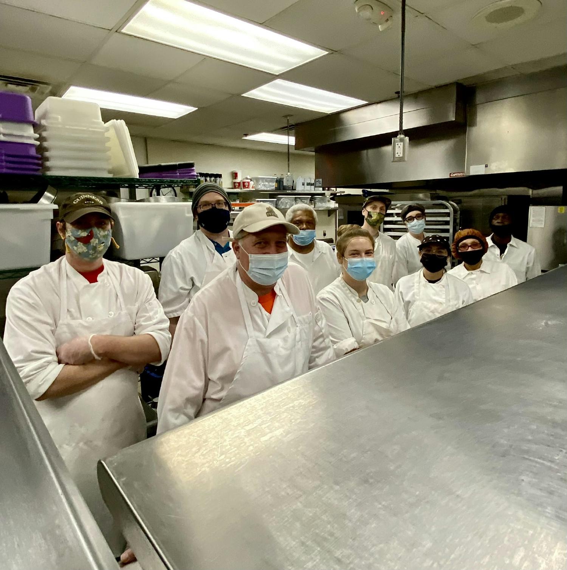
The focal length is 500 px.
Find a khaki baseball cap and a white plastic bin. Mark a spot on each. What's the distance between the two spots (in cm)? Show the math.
Khaki baseball cap: pixel (261, 219), depth ≈ 172.1 cm
White plastic bin: pixel (150, 227), depth ≈ 261.7 cm
Difference across the image ≈ 62.1 cm
Depth difference = 261.7 − 172.1 = 89.6 cm
Distance = √(difference across the image² + depth difference²) = √(62.1² + 89.6²) = 109.0 cm
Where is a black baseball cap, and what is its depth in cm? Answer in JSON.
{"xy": [83, 207], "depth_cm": 191.6}
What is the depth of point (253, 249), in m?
1.73
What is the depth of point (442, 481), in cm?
81.6
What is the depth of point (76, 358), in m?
1.76
